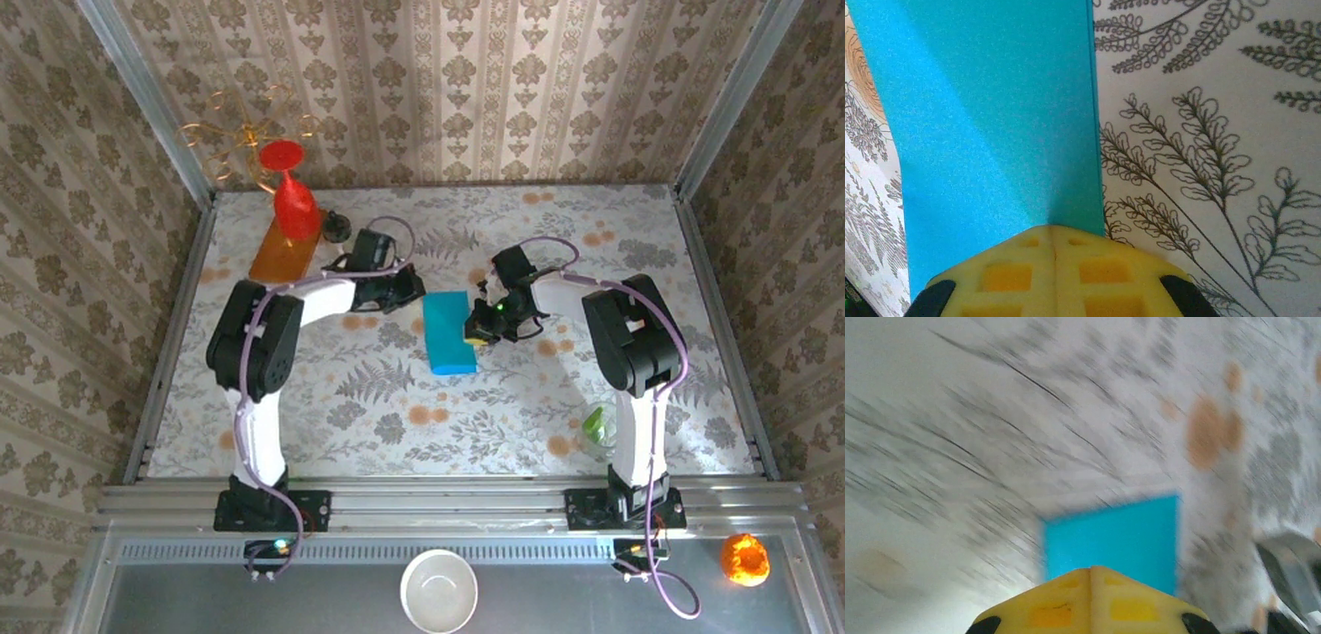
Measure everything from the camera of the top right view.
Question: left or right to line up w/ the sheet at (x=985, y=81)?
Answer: I'm going with left.

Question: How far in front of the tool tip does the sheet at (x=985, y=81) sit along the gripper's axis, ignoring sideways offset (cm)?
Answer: 0.9 cm.

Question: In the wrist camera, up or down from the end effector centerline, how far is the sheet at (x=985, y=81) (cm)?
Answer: 4.4 cm up in the wrist view.

